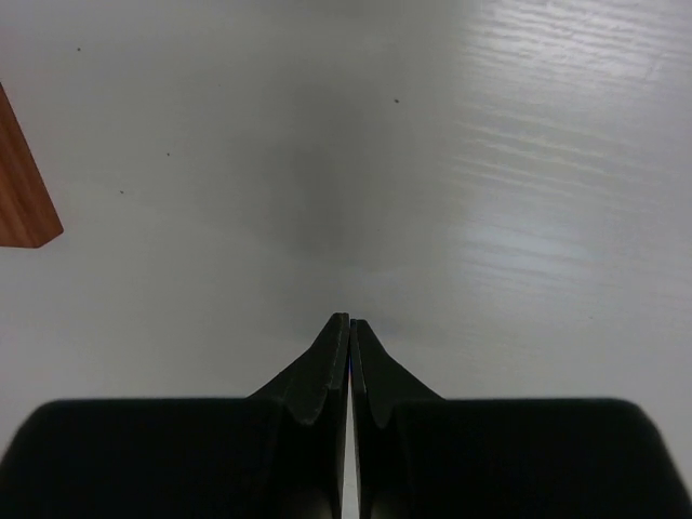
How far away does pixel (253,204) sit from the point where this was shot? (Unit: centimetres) Pixel (253,204) sits about 15.9 cm away.
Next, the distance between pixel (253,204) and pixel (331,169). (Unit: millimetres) Estimated: 34 mm.
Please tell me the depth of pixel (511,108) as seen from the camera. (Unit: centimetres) It's 13.0 cm away.
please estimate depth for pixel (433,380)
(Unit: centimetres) Approximately 19.3 cm.
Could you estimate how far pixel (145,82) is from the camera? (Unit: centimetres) It's roughly 14.0 cm from the lens.
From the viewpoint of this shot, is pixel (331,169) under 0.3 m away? yep
